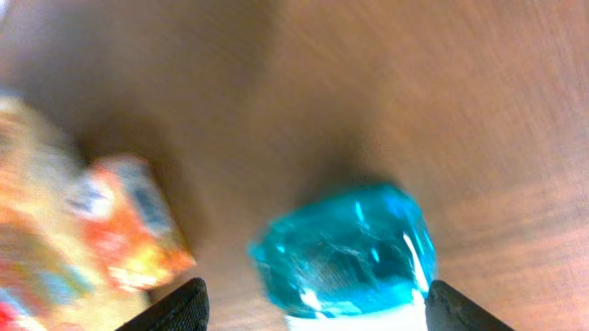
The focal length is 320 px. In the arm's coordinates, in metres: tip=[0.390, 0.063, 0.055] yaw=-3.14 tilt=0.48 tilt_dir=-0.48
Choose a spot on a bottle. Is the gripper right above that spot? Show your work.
Bottle: pixel (343, 254)
Where the gripper would land: (369, 231)
Error right in the image: about -0.011 m
Error up in the image: about -0.014 m
Image right, in the arm's axes = (cos(yaw), sin(yaw)) = (cos(-3.14), sin(-3.14)) = (-1.000, -0.002)
Image up, in the arm's axes = (-sin(yaw), cos(yaw)) = (0.002, -1.000)
Move = error right * image right + error up * image up = -0.011 * (-1.000, -0.002) + (-0.014) * (0.002, -1.000) = (0.011, 0.014) m
Target = tip + move = (0.390, 0.063) + (0.011, 0.014) = (0.401, 0.077) m
Length of the move = sqrt(0.011^2 + 0.014^2) = 0.018 m
Lined up (within 0.02 m)? 0.018 < 0.02, so yes
